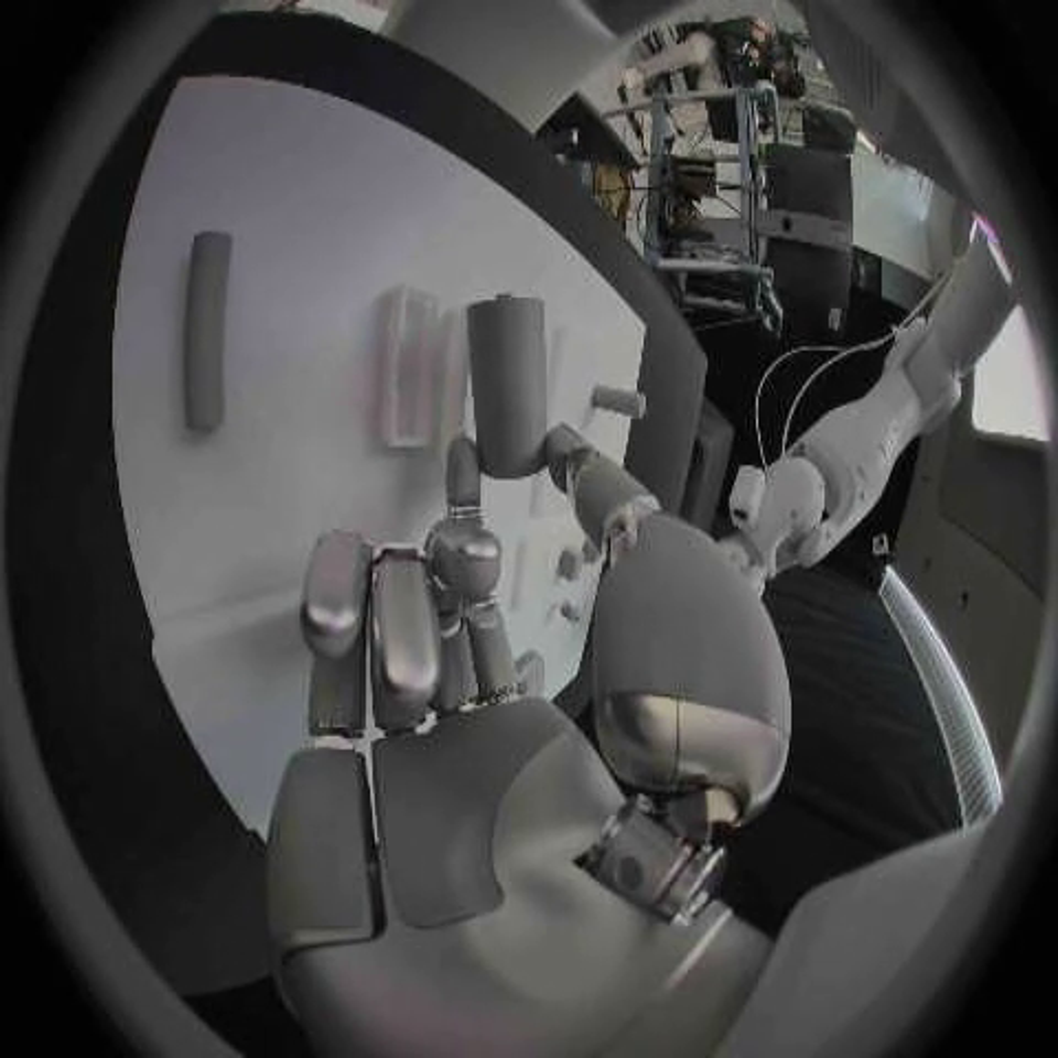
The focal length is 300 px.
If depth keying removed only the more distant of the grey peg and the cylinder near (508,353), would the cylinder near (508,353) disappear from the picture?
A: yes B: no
B
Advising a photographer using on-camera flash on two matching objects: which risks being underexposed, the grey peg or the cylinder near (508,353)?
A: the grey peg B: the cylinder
A
